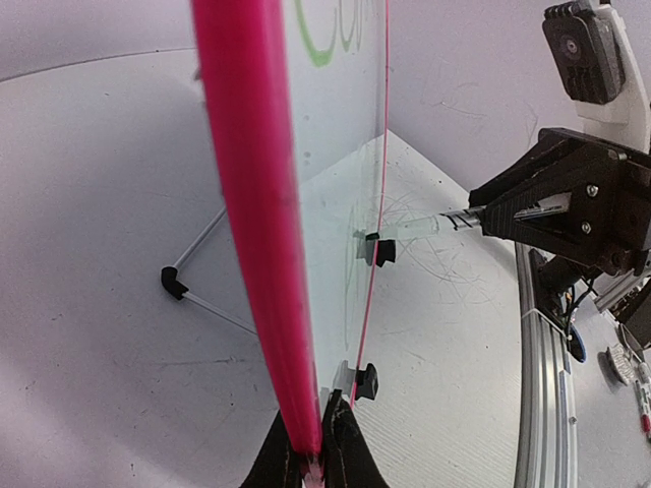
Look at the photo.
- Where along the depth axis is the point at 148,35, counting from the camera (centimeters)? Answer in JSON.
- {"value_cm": 47.2}
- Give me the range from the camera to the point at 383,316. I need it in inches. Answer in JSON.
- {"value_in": 12.4}
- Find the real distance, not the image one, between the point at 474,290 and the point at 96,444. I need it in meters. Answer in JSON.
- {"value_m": 0.438}
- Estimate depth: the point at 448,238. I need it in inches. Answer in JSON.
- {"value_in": 19.1}
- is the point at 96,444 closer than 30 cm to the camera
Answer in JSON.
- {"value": true}
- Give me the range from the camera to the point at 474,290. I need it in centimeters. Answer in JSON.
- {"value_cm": 42.4}
